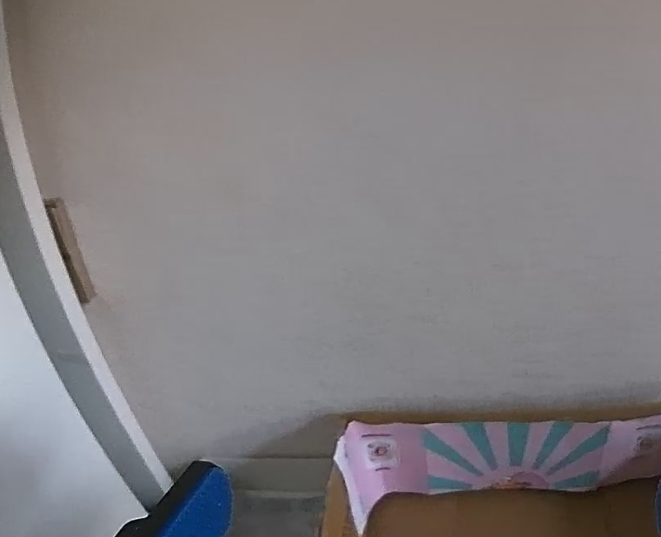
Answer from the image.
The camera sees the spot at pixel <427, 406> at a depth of 400 mm.
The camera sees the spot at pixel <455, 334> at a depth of 369 mm.
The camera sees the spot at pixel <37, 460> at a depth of 309 mm.
